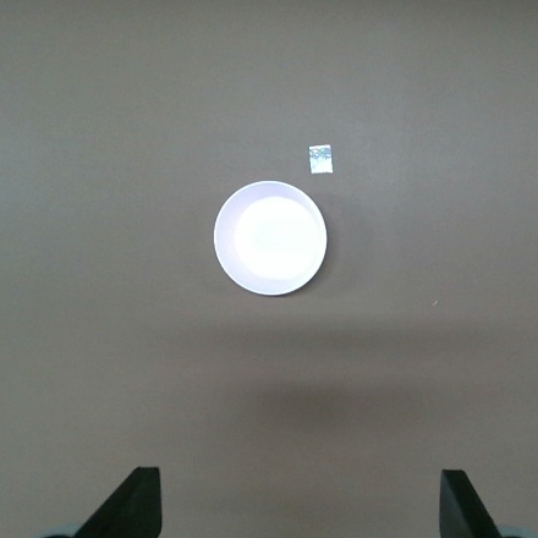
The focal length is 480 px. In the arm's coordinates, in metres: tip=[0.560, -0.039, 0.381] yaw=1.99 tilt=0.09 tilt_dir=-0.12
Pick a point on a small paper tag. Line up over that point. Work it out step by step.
Small paper tag: at (320, 158)
Going straight down, the gripper lands at: (339, 296)
Offset right in the image ≈ -0.017 m
Offset up in the image ≈ 0.155 m
Image right, in the arm's axes = (cos(yaw), sin(yaw)) = (cos(1.99), sin(1.99)) = (-0.407, 0.913)
Image up, in the arm's axes = (-sin(yaw), cos(yaw)) = (-0.913, -0.407)
Move = offset right · image right + offset up · image up = -0.017 · (-0.407, 0.913) + 0.155 · (-0.913, -0.407) = (-0.135, -0.079) m
Target = tip + move = (0.560, -0.039) + (-0.135, -0.079) = (0.425, -0.118) m
Distance to move = √((-0.135)² + (-0.079)²) = 0.156 m
Lined up before the move (within 0.02 m)? 0.156 ≥ 0.02, so no
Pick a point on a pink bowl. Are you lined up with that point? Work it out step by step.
Pink bowl: at (269, 236)
Going straight down, the gripper lands at: (339, 296)
Offset right in the image ≈ -0.078 m
Offset up in the image ≈ 0.070 m
Image right, in the arm's axes = (cos(yaw), sin(yaw)) = (cos(1.99), sin(1.99)) = (-0.407, 0.913)
Image up, in the arm's axes = (-sin(yaw), cos(yaw)) = (-0.913, -0.407)
Move = offset right · image right + offset up · image up = -0.078 · (-0.407, 0.913) + 0.070 · (-0.913, -0.407) = (-0.032, -0.100) m
Target = tip + move = (0.560, -0.039) + (-0.032, -0.100) = (0.528, -0.139) m
Distance to move = √((-0.032)² + (-0.100)²) = 0.105 m
Lined up (within 0.02 m)? 0.105 ≥ 0.02, so no
